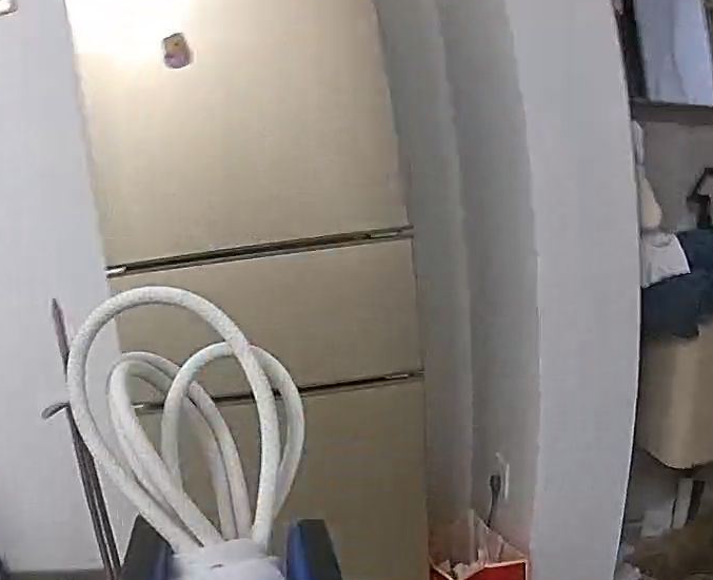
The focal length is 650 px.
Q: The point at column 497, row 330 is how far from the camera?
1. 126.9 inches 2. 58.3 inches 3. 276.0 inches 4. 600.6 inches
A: 2
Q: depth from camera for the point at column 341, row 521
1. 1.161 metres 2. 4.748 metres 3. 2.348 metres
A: 1
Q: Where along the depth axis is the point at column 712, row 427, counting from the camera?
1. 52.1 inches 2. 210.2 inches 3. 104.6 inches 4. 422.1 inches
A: 1
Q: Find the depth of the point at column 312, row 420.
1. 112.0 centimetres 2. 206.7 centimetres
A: 1
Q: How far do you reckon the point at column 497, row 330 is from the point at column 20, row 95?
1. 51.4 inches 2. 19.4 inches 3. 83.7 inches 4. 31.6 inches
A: 1
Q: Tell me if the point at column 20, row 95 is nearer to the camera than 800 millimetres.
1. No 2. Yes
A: 1
